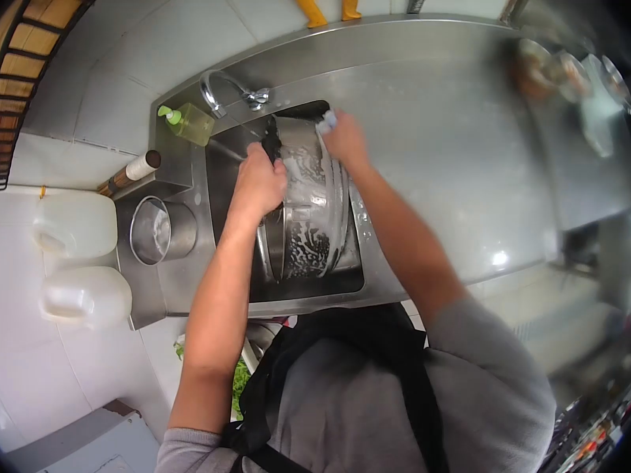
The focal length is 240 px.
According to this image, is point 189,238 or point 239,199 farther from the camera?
point 189,238

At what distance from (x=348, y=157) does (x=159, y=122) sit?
490 mm

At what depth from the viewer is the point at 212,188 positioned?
0.604 m

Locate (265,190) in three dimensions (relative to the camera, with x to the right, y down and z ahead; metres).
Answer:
(-0.062, -0.057, 0.294)

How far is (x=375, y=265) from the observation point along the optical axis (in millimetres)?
516

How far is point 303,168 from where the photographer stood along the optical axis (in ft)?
1.350

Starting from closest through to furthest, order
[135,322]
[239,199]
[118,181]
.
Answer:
1. [239,199]
2. [118,181]
3. [135,322]

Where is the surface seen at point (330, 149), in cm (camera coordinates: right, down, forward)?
(2.7, -14.9, 40.0)

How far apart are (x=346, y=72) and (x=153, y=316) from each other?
879mm

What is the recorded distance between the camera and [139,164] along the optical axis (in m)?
0.412

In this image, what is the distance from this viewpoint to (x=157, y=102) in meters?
0.457

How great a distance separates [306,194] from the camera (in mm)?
412

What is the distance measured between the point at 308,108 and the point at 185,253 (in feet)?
1.618

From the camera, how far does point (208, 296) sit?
0.902ft

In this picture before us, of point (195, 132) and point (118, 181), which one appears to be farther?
point (195, 132)

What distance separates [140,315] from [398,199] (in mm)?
727

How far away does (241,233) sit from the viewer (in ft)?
0.918

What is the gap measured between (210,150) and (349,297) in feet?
1.737

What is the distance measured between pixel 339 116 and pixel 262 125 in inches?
10.52

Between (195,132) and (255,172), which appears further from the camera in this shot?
(195,132)

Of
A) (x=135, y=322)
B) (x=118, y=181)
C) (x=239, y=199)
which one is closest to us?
(x=239, y=199)

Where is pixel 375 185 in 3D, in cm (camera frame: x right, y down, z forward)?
(8.8, -7.4, 34.2)

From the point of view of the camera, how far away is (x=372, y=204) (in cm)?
35.7
